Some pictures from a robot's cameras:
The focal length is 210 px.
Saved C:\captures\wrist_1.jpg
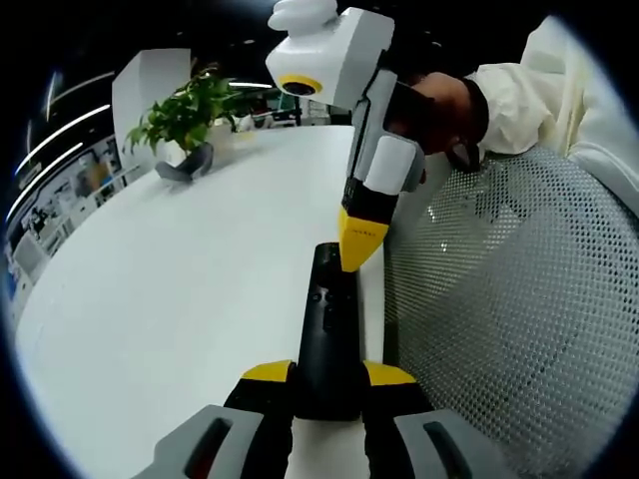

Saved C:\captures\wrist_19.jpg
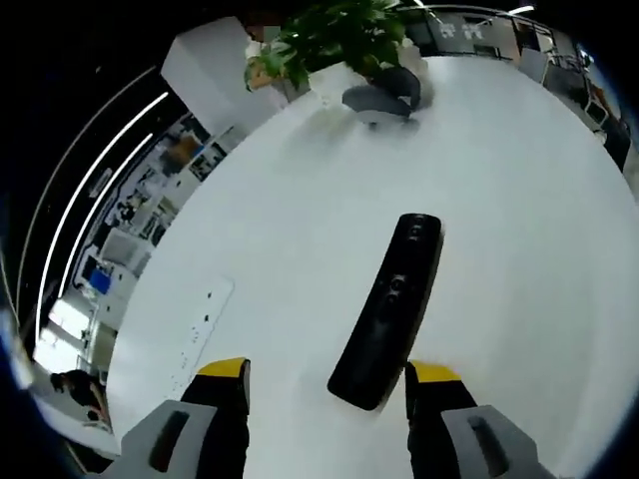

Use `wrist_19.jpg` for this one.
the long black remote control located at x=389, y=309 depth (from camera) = 13.9cm
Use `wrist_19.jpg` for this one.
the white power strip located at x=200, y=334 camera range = 22.7cm
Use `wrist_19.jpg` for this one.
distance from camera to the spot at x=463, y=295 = 13.1cm
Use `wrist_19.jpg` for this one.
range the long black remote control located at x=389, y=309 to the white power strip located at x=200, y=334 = 24.1cm
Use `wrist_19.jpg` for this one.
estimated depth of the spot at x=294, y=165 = 35.3cm
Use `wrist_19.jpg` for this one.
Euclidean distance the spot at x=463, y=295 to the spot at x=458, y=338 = 3.2cm
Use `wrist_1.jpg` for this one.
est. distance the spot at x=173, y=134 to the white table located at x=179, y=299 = 53.2cm
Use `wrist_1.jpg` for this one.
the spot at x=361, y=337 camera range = 13.7cm
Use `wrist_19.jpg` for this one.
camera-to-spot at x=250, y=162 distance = 48.9cm
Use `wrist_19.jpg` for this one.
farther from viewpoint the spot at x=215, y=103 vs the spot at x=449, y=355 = the spot at x=215, y=103
